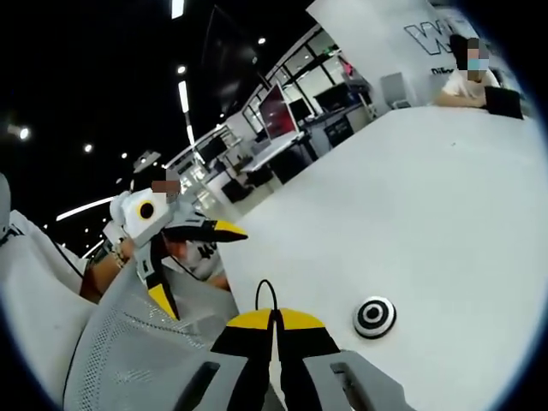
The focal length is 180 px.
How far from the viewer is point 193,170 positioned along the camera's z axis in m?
4.747

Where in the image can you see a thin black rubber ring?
(265, 288)

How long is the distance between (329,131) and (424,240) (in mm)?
2087

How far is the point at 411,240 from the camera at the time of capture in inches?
7.36

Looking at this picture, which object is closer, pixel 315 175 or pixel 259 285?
pixel 259 285

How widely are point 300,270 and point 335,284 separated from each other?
0.068 meters

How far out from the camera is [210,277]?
2.195 ft

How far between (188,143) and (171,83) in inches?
116.26

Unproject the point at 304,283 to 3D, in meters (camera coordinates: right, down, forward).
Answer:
(0.040, 0.091, 0.240)

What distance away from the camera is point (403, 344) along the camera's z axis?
103mm

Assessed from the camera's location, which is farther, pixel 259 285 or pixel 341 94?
pixel 341 94

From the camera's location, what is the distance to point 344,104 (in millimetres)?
2103

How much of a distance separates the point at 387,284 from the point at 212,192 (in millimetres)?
3838

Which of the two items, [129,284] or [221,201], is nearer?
[129,284]

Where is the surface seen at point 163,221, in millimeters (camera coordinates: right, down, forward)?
(-165, 4, 231)

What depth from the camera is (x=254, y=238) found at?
43.1cm

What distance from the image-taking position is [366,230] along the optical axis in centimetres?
25.2

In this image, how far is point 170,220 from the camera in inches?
9.58
